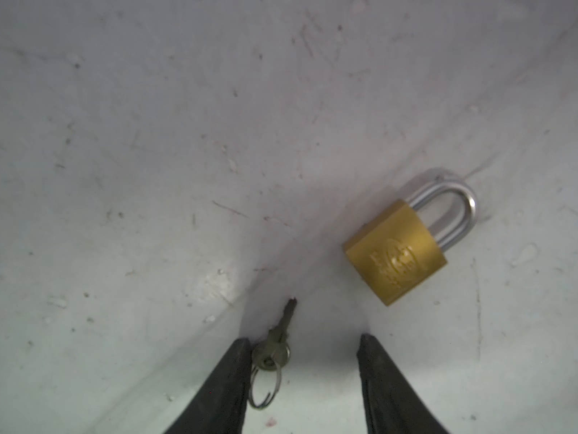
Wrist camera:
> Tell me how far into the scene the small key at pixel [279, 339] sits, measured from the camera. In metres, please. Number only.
0.096
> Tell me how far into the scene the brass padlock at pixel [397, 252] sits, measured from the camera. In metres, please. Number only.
0.073
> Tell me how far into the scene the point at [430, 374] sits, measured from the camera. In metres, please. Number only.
0.099
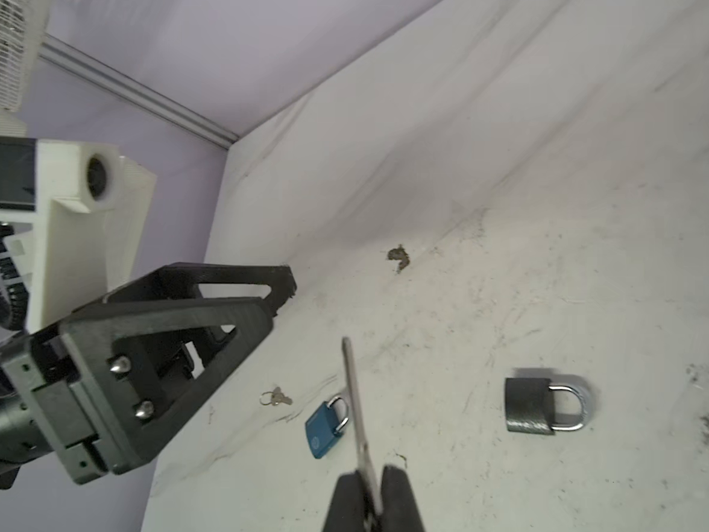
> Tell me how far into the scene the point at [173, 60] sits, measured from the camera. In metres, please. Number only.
0.680
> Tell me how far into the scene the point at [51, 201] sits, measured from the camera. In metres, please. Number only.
0.187
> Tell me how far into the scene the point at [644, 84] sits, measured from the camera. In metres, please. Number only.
0.257
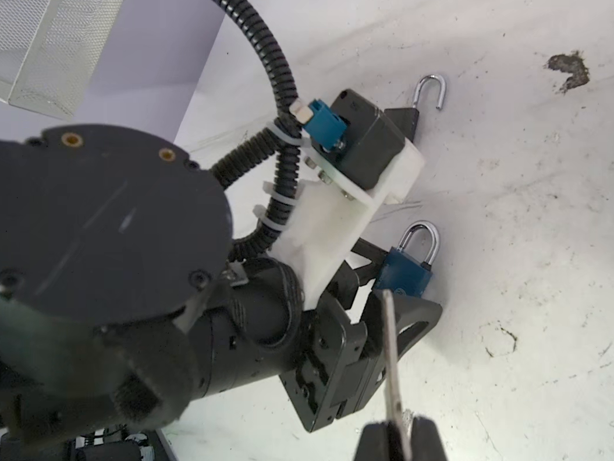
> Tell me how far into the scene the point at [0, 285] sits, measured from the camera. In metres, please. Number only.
0.103
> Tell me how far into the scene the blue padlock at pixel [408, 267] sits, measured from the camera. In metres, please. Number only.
0.260
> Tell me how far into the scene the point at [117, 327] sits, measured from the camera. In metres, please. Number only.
0.108
